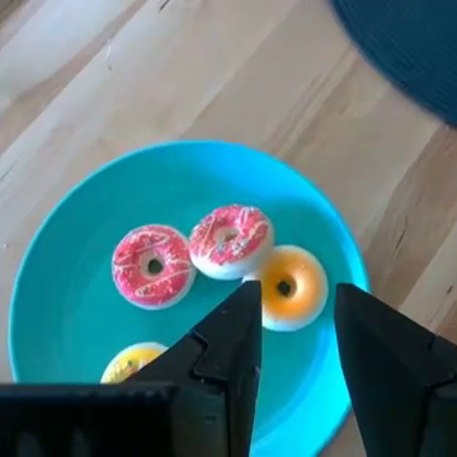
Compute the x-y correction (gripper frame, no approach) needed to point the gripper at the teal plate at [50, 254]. left by 14.5 cm and down by 4.3 cm
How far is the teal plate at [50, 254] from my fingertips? 20.3 cm
